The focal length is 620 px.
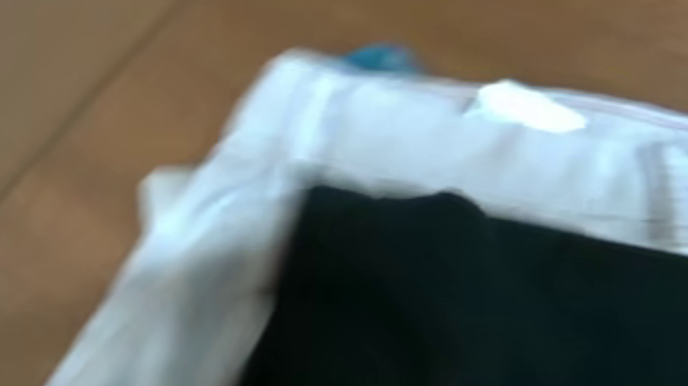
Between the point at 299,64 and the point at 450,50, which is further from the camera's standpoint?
the point at 450,50

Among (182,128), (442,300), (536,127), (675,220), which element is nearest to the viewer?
(442,300)

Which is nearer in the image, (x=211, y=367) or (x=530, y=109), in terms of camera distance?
(x=211, y=367)

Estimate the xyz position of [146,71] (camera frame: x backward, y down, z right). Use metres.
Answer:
(-0.346, -0.067, -0.109)

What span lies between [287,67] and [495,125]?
0.273 ft

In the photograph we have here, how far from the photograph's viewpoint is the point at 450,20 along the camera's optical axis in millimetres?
349

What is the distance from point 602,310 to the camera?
161mm

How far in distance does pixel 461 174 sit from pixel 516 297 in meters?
0.076

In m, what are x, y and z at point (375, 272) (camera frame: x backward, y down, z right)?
(-0.166, 0.021, 0.008)

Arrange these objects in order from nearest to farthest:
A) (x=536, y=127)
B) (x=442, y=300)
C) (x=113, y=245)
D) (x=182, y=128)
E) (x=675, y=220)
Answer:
1. (x=442, y=300)
2. (x=675, y=220)
3. (x=536, y=127)
4. (x=113, y=245)
5. (x=182, y=128)

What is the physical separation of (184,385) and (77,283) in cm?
15.0

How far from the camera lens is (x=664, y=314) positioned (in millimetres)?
161

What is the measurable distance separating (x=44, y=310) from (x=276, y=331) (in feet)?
0.561

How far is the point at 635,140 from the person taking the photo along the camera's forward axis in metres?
0.238

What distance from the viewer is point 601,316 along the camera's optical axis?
0.523ft

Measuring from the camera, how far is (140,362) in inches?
6.72

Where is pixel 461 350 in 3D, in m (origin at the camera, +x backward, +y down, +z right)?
(-0.148, 0.038, 0.028)

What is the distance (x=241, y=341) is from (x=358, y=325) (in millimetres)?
39

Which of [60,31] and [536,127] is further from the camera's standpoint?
[60,31]

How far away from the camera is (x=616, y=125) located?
0.243 meters

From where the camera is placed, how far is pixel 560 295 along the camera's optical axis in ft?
0.540

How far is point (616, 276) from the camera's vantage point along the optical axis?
16.9 centimetres

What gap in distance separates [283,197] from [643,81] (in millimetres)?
216
